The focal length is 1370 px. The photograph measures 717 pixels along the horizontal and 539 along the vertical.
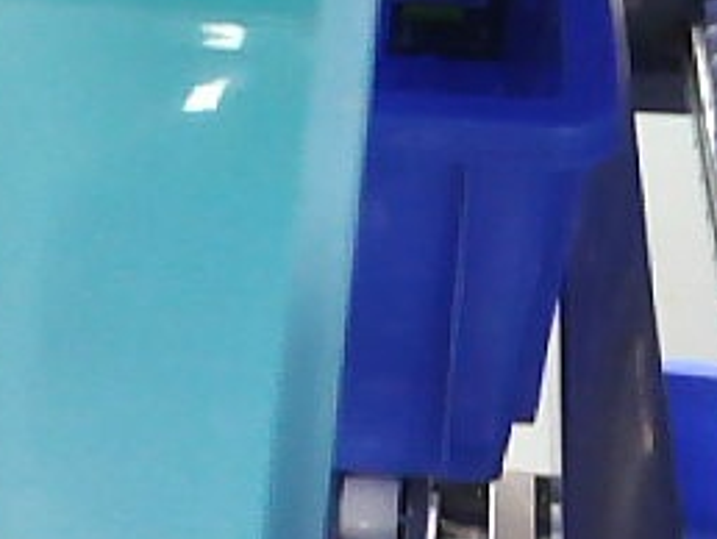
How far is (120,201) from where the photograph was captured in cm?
22.3

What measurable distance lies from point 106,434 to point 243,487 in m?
0.03

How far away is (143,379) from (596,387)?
1.741ft

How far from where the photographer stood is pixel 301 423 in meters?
0.12

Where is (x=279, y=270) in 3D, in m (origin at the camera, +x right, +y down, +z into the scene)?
(-0.014, 0.000, 0.245)

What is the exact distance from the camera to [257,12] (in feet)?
0.81

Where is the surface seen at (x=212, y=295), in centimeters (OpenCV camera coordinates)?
(-2.4, 0.4, 22.9)

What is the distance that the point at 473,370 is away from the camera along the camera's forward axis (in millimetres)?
452

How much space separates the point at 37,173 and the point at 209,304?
3.6 centimetres

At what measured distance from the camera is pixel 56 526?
20.9 centimetres

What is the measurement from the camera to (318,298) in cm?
12.6

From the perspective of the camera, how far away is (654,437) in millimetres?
637

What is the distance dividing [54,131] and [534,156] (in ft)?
0.47

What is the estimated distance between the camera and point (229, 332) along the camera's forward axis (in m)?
0.23

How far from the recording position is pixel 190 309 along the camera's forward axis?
0.23 m

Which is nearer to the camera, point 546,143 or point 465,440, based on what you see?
point 546,143

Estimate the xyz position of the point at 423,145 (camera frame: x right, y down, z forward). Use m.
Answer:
(0.014, -0.027, 0.304)

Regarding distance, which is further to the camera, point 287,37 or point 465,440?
point 465,440

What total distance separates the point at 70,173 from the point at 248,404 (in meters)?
0.05

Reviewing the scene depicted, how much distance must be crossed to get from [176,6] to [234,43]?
0.042 feet
